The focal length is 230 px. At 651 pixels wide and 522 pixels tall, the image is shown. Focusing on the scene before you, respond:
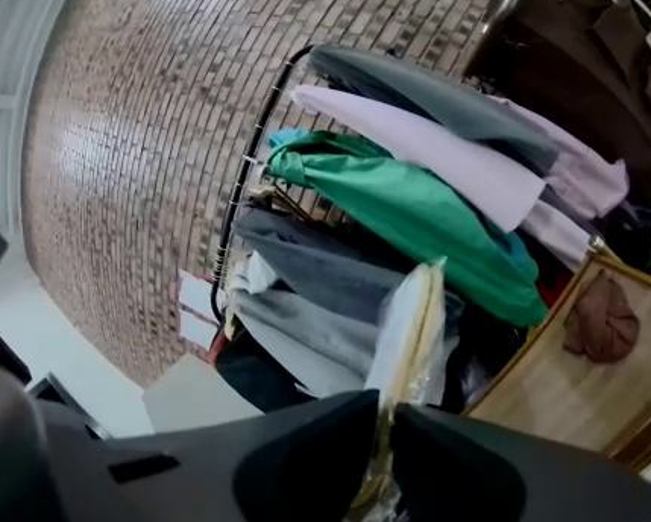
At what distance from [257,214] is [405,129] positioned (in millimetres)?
389

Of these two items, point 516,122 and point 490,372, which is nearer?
point 516,122

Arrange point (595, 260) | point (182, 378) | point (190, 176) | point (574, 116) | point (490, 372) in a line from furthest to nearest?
point (182, 378) > point (190, 176) > point (490, 372) > point (574, 116) > point (595, 260)

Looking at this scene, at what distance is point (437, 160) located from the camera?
1.159ft

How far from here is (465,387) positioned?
0.65m

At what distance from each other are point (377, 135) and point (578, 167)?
1.621 feet

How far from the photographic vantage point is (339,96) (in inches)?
14.86

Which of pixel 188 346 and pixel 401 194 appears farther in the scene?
pixel 188 346

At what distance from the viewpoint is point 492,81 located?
1.515 feet

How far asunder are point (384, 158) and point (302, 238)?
24.0 cm

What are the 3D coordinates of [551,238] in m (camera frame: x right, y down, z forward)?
(0.554, -0.067, 0.394)

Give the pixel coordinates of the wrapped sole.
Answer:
[408,323]

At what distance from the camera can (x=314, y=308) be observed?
62.3cm

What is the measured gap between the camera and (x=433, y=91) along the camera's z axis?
0.30m

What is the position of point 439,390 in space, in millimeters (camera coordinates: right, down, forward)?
(317, 384, 549)

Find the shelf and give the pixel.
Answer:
(628,393)

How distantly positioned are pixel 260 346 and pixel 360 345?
0.902 ft

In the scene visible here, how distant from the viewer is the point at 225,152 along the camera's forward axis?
925 millimetres

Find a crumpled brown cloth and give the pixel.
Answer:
(603,317)

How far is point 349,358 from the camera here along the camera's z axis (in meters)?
0.58
